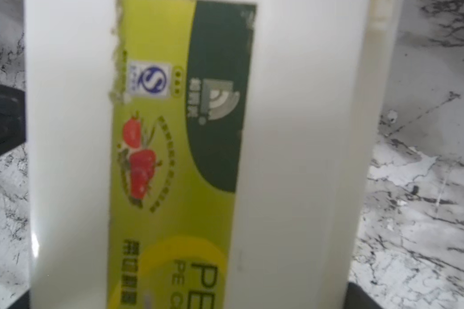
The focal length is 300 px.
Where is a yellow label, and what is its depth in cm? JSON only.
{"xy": [184, 52], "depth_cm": 6.4}
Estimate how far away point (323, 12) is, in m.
0.062
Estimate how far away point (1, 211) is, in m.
0.220
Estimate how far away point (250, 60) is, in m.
0.063
